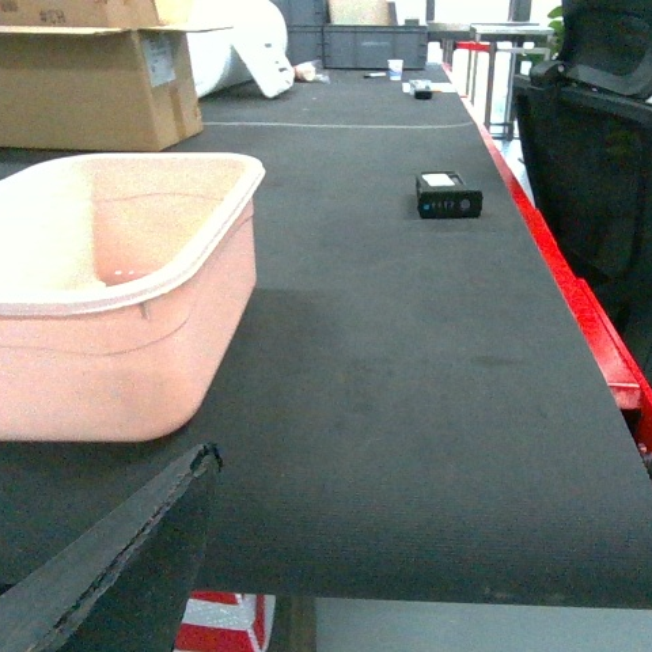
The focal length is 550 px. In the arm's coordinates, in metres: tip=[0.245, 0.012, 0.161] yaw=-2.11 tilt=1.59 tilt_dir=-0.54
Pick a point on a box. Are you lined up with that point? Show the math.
Box: pixel (93, 353)
Going straight down, the gripper lands: below the image
Error right in the image ≈ -0.197 m
Error up in the image ≈ 0.214 m
Image right, in the arm's axes = (cos(yaw), sin(yaw)) = (cos(-2.11), sin(-2.11)) = (-0.513, -0.858)
Image up, in the arm's axes = (-sin(yaw), cos(yaw)) = (0.858, -0.513)
Move = error right × image right + error up × image up = -0.197 × (-0.513, -0.858) + 0.214 × (0.858, -0.513) = (0.285, 0.059) m
New position = tip + move = (0.245, 0.012) + (0.285, 0.059) = (0.530, 0.071) m
Length of the move = √(0.285² + 0.059²) = 0.291 m
Lined up (within 0.02 m)? 0.291 ≥ 0.02, so no
